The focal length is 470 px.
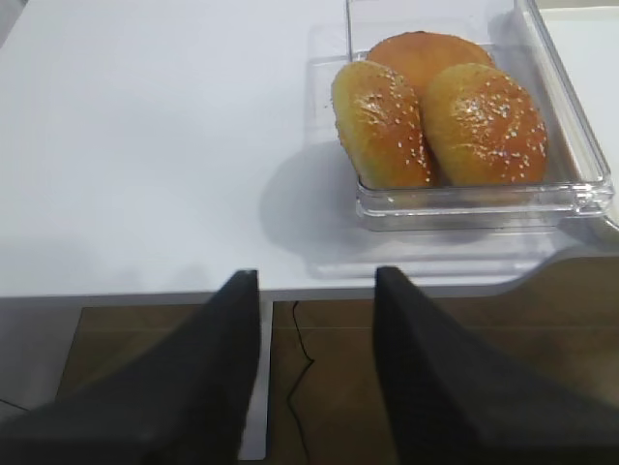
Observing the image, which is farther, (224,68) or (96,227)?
(224,68)

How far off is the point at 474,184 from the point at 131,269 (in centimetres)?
21.7

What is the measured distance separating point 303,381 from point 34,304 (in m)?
0.872

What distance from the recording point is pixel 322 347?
1.149 m

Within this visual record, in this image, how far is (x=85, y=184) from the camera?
346 mm

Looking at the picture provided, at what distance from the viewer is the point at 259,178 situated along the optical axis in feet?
1.115

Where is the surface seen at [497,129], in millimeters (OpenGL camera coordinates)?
(103, 45, -261)

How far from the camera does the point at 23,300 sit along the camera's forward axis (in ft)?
0.993

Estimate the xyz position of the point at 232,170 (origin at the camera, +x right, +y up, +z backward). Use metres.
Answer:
(-0.057, 0.030, -0.345)

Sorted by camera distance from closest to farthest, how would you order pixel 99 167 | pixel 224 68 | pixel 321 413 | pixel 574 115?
pixel 574 115
pixel 99 167
pixel 224 68
pixel 321 413

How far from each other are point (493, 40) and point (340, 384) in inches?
34.68

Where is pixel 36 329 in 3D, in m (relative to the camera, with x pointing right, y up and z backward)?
(-0.599, -0.260, -1.043)

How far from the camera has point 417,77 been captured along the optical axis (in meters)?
0.314

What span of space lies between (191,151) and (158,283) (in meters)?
0.108

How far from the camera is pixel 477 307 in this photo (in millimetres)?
1174

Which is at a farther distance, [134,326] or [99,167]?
[134,326]

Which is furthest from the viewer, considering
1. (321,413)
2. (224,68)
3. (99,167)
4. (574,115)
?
(321,413)

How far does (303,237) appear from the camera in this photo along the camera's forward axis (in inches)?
12.25

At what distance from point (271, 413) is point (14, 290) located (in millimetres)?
857

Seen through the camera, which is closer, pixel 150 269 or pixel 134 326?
pixel 150 269

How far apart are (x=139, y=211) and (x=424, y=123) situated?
199 mm

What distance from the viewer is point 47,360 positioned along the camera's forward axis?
1.064 metres

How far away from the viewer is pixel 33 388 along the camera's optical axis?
1.013m
